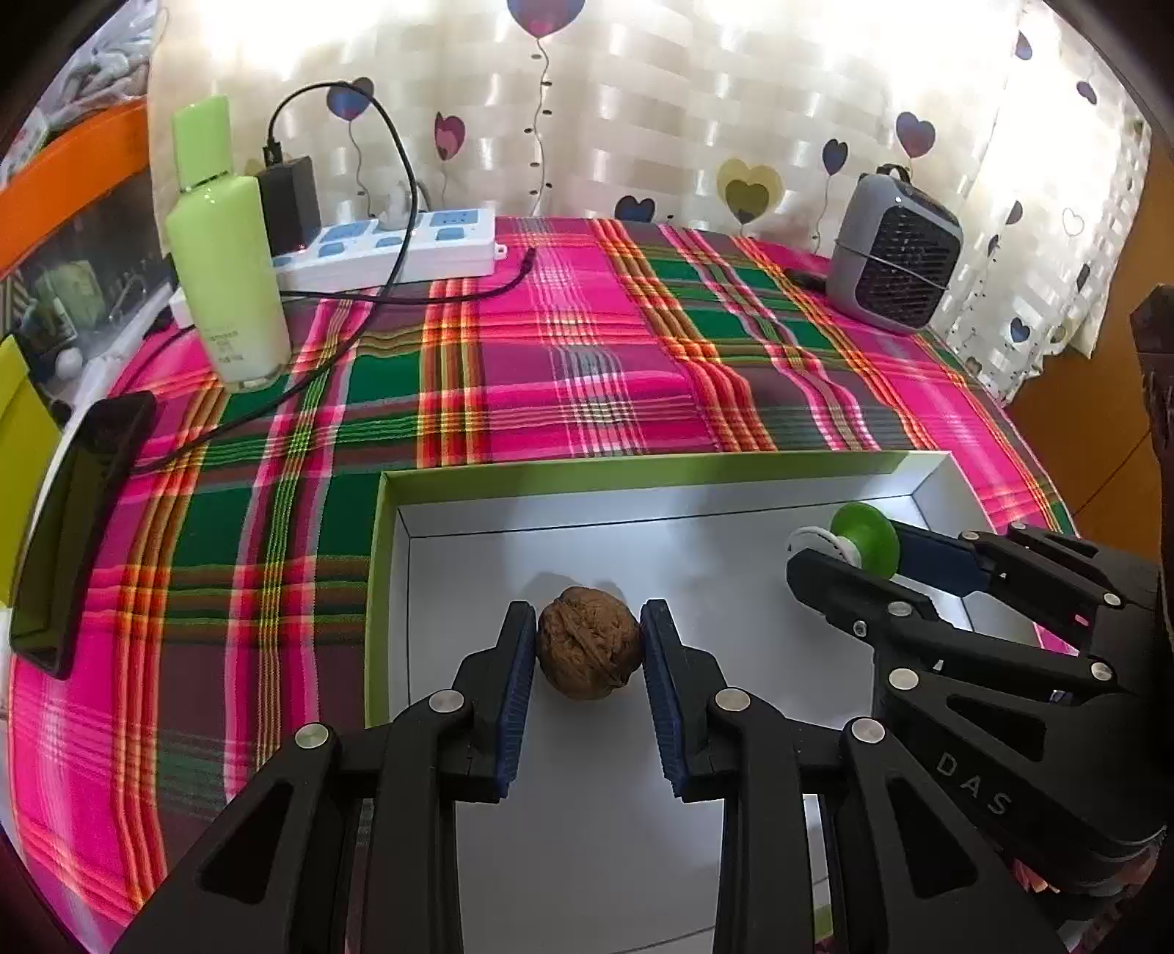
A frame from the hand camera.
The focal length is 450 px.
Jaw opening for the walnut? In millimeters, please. about 29 mm
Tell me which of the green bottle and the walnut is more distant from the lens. the green bottle
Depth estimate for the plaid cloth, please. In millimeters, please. about 237 mm
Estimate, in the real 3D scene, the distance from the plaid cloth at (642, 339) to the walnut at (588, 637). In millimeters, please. about 179 mm
